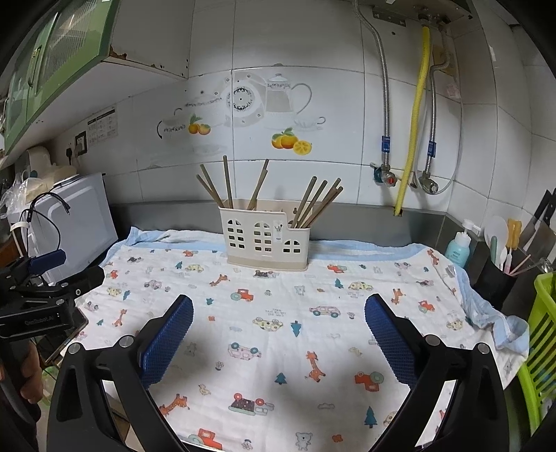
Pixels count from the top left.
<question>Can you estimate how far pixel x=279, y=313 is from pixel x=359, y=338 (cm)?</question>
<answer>14.9 cm</answer>
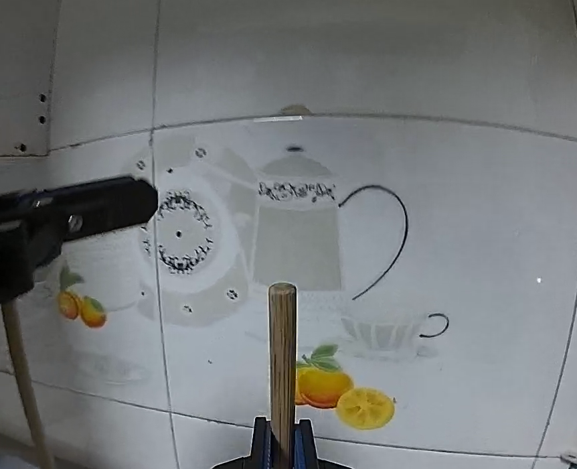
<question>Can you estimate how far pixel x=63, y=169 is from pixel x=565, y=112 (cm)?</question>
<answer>42.0 cm</answer>
